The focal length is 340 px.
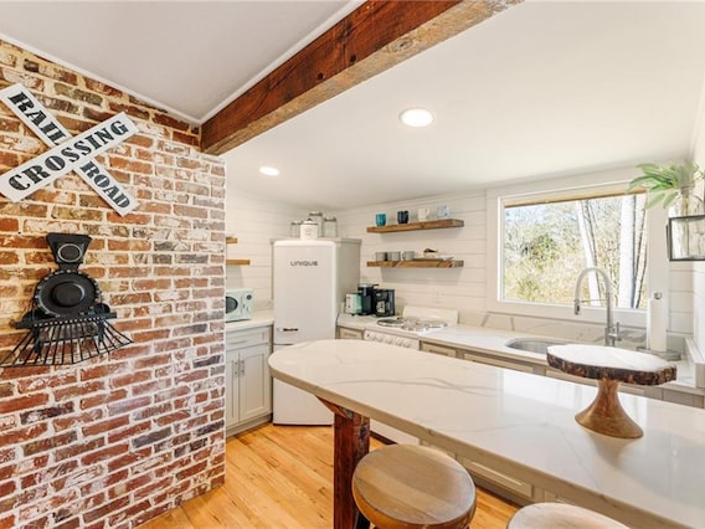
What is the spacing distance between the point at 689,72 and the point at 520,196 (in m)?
1.36

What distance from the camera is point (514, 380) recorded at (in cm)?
119

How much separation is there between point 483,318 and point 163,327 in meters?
2.36

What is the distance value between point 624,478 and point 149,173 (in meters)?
2.26

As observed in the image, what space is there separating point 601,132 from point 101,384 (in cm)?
291

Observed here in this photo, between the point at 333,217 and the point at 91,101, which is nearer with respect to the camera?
the point at 91,101

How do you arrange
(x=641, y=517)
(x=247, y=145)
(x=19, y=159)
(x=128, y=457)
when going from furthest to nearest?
(x=247, y=145)
(x=128, y=457)
(x=19, y=159)
(x=641, y=517)

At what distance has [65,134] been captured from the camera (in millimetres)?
1622

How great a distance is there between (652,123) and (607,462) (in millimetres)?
1800

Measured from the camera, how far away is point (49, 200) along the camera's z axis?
1.58 m

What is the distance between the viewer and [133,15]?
1.25m

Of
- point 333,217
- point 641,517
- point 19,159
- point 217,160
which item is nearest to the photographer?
point 641,517

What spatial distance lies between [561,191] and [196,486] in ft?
10.4

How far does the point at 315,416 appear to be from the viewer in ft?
9.98

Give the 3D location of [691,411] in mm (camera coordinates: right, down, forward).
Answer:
(953, 412, 954)

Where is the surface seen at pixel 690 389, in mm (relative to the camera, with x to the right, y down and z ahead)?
(1503, 554, 1510)

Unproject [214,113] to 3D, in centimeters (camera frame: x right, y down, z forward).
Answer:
(-79, -87, 199)

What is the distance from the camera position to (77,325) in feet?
5.28

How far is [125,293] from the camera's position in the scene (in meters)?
1.81

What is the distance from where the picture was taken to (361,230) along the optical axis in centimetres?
387

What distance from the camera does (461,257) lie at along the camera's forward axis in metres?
3.04

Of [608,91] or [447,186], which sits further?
[447,186]

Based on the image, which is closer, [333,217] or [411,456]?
[411,456]
